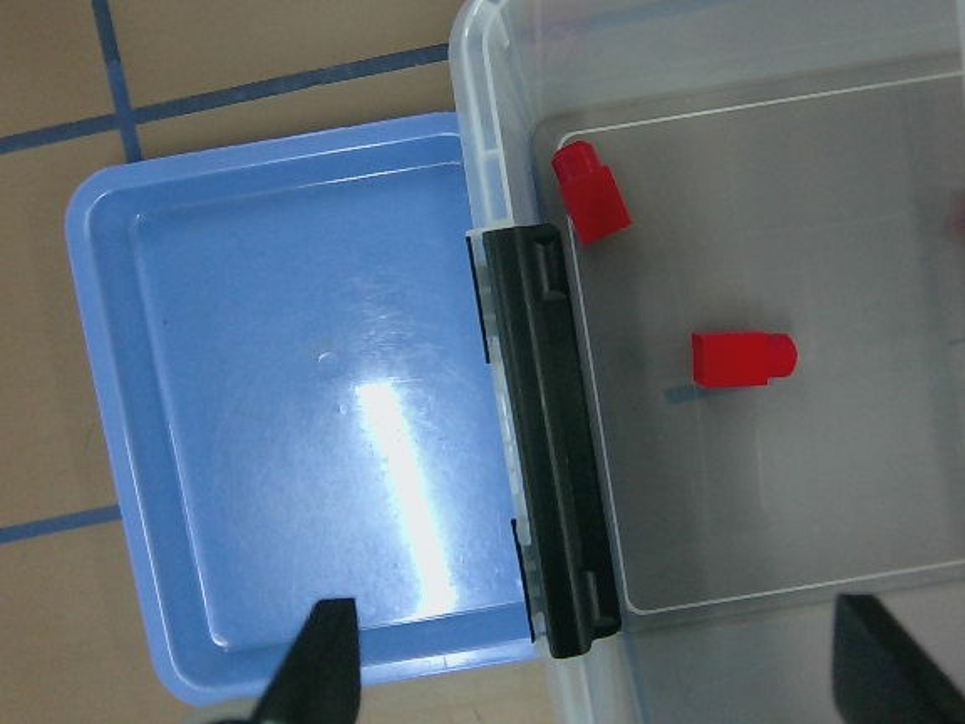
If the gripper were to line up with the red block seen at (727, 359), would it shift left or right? right
